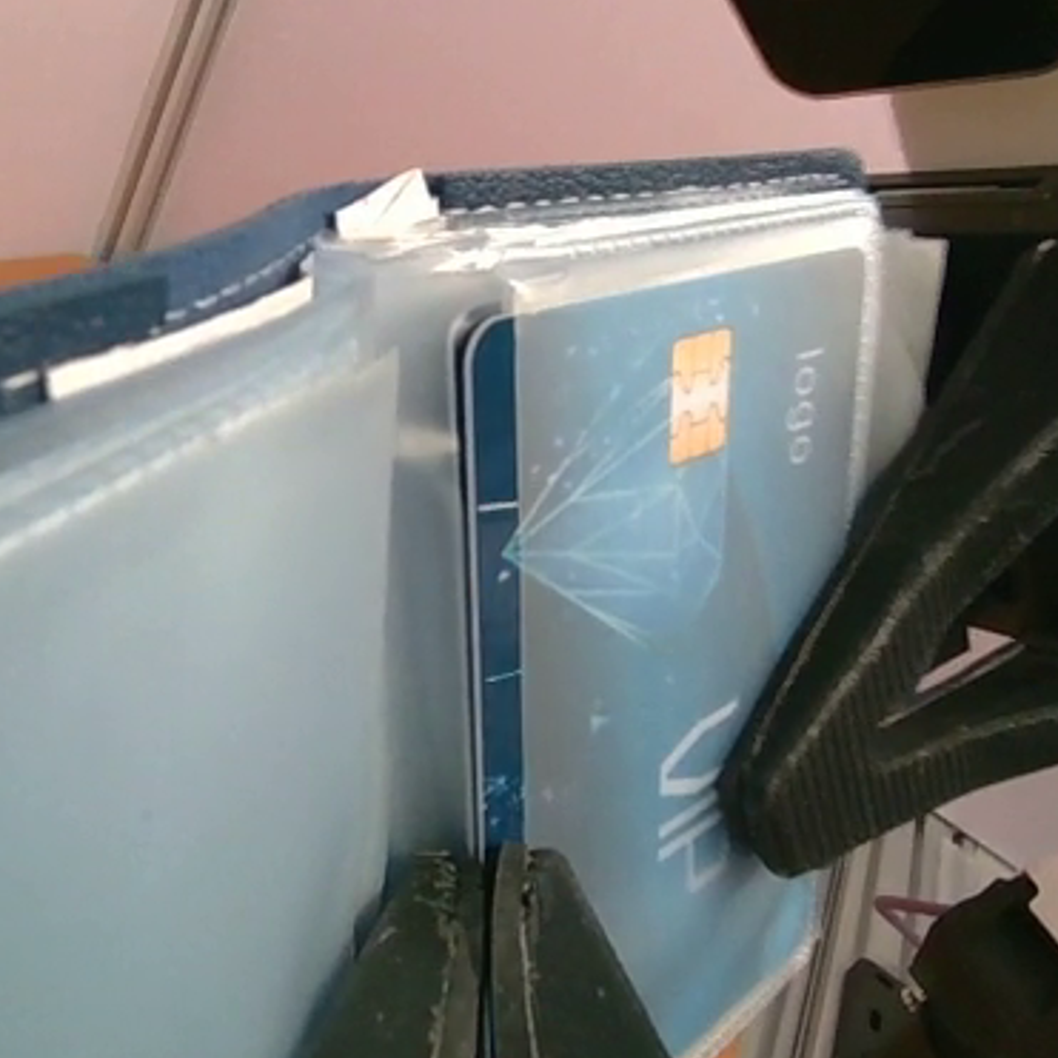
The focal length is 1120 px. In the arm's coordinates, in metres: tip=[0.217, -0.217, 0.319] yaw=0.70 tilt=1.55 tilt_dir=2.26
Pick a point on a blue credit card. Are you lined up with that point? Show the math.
Blue credit card: at (657, 437)
Spot straight below the gripper: (488, 911)
Error right in the picture ≈ -0.004 m
Error up in the picture ≈ 0.017 m
Picture right, in the arm's axes = (cos(yaw), sin(yaw)) = (cos(0.70), sin(0.70)) = (0.765, 0.644)
Picture up, in the arm's axes = (-sin(yaw), cos(yaw)) = (-0.644, 0.765)
Move = error right × picture right + error up × picture up = -0.004 × (0.765, 0.644) + 0.017 × (-0.644, 0.765) = (-0.014, 0.010) m
Goal = tip + move = (0.217, -0.217) + (-0.014, 0.010) = (0.203, -0.207) m
Length of the move = √((-0.014)² + 0.010²) = 0.017 m
Lined up (within 0.02 m)? 0.017 < 0.02, so yes
